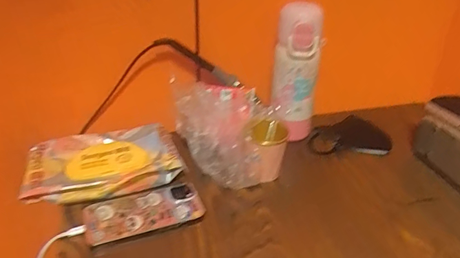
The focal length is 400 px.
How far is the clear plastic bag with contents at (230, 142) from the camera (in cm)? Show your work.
Opposite edges: (176, 131), (288, 131)
Physical span: about 17.2 cm
Span in the image = 288 - 176 = 112 px
Distance = focal length * physical span / span in the image = 400 * 17.2 / 112 = 61.4 cm
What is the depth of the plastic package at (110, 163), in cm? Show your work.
Opposite edges: (20, 185), (182, 162)
Physical span: about 24.2 cm
Span in the image = sqrt((182 - 20)^2 + (185 - 162)^2) = 164 px
Distance = focal length * physical span / span in the image = 400 * 24.2 / 164 = 59.0 cm
